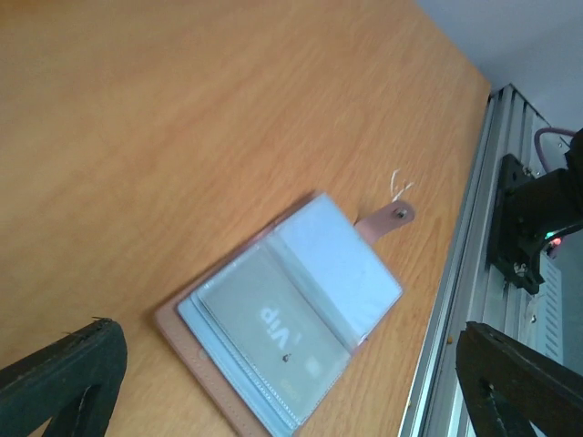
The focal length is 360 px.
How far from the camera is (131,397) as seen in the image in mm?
172

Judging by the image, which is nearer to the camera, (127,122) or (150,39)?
(127,122)

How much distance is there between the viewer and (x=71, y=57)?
0.743 ft

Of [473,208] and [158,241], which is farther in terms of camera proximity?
[473,208]

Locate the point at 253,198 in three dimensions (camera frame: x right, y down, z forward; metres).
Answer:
(-0.025, -0.013, 0.254)

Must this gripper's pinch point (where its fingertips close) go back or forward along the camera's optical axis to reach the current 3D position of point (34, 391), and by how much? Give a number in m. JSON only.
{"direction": "back", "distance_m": 0.033}

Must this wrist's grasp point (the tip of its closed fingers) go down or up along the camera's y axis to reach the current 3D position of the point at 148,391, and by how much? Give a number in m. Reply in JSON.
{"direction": "down", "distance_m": 0.054}

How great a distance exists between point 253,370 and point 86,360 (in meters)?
0.13

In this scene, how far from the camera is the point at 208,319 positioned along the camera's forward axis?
0.20m

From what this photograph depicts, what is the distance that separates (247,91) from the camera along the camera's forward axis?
0.959 ft

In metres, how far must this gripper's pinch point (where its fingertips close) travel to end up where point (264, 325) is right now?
0.12

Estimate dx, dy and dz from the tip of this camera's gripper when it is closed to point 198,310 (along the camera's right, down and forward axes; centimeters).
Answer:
(-5.0, 1.8, 9.9)

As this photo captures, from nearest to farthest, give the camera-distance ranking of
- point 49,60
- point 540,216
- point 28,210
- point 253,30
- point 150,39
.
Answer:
point 28,210, point 49,60, point 150,39, point 253,30, point 540,216

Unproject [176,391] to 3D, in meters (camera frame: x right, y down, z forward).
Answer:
(-0.058, 0.091, 0.182)

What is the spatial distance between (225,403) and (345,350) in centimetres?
8.1

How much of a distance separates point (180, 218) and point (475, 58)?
611 mm

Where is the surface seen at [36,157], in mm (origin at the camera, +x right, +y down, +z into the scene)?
(-138, -32, 193)

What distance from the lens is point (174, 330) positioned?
188 mm

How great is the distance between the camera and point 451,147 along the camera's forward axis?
426 mm

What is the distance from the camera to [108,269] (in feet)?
0.62

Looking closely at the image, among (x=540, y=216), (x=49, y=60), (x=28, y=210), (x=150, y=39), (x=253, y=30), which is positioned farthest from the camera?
(x=540, y=216)

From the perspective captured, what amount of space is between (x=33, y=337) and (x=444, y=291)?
30.1cm

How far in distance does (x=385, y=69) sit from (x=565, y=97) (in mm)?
389

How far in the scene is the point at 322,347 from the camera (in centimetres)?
22.1

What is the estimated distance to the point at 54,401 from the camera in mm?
68

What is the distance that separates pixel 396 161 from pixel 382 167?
0.03 meters

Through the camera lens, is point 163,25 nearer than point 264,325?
No
